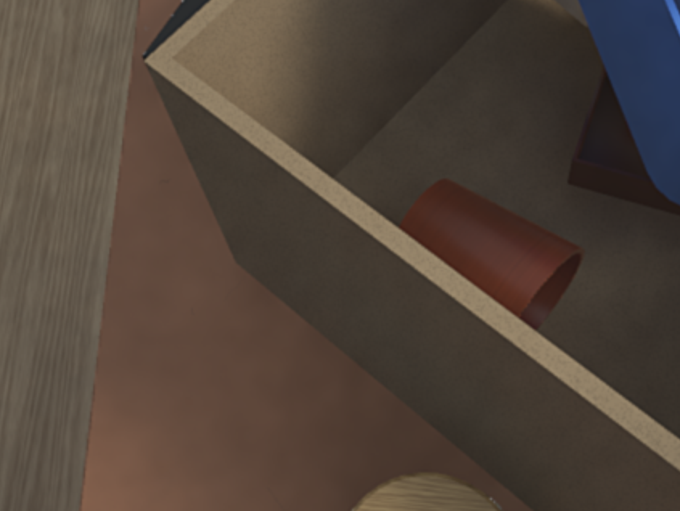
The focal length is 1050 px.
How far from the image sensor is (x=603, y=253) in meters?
0.634

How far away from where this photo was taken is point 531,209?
651 millimetres

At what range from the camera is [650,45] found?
44.4 centimetres

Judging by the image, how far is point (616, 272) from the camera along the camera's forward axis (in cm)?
62.8

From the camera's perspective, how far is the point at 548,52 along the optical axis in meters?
0.697

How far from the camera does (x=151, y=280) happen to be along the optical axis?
25.96 inches

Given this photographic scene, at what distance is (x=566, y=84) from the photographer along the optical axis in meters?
0.685

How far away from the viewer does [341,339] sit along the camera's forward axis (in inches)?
23.79

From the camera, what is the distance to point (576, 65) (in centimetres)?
69.0
